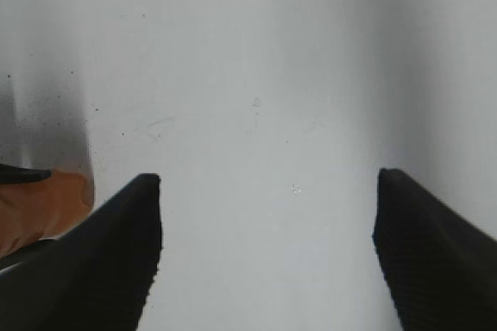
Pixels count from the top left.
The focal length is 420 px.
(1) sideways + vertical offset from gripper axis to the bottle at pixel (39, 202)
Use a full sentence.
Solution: The alignment correction needed for the bottle at pixel (39, 202) in the tool frame is 188 mm to the left and 140 mm down.
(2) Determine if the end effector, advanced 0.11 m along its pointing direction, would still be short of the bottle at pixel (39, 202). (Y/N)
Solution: Y
